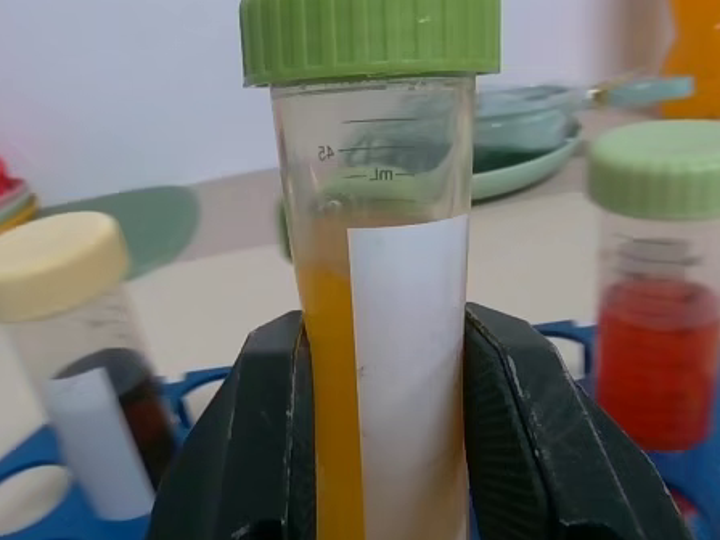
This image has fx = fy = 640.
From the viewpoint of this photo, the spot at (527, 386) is 7.3 centimeters away.
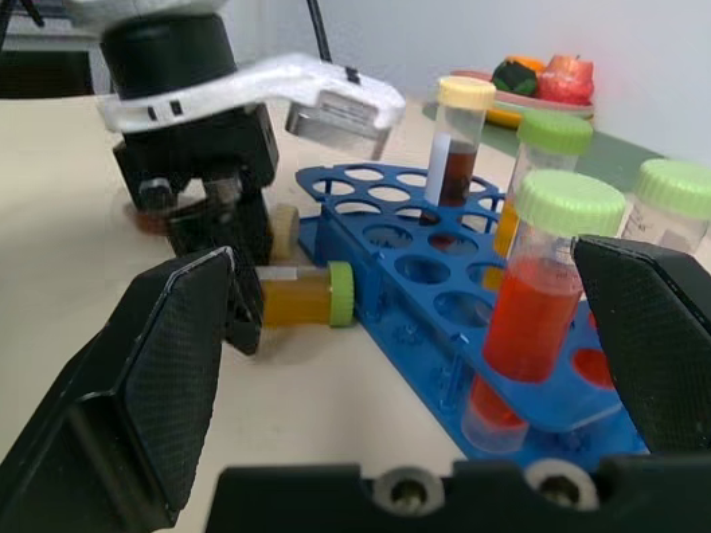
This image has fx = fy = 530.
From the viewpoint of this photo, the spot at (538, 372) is 19.7 centimeters away.
